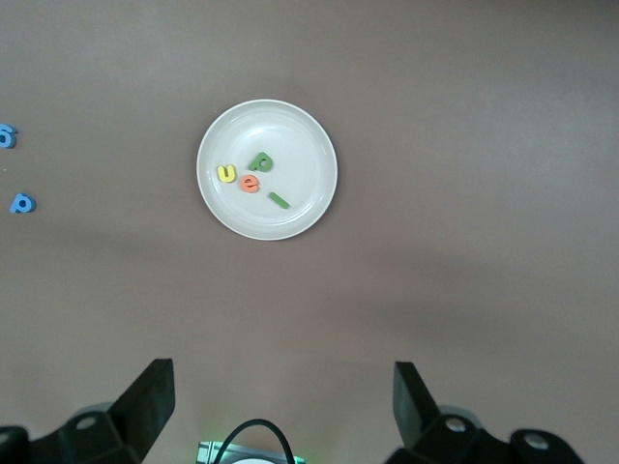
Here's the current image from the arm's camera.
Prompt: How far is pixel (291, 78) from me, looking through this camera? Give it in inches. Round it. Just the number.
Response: 21

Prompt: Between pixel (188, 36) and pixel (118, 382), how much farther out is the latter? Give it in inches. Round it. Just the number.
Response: 5

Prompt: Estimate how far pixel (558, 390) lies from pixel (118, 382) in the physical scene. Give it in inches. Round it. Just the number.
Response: 30

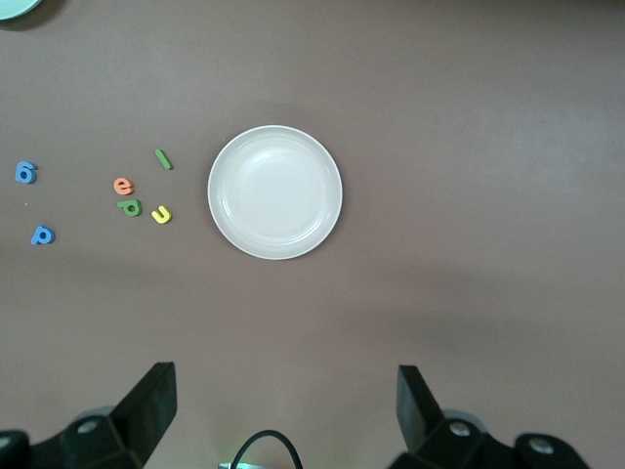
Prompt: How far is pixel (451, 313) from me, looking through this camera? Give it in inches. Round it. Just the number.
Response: 24

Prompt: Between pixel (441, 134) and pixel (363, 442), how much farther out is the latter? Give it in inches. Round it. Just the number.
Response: 4

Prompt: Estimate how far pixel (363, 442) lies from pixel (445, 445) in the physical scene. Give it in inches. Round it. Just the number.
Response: 26

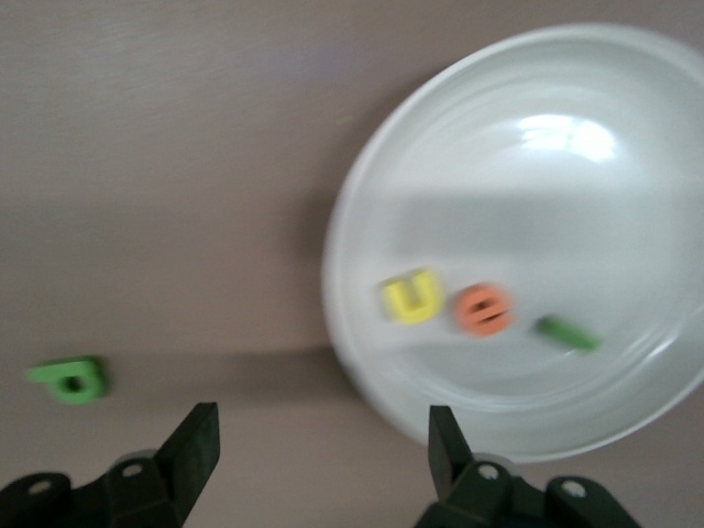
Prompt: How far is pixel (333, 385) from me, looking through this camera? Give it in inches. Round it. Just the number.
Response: 9

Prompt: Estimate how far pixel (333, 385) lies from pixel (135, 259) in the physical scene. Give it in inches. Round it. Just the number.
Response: 5

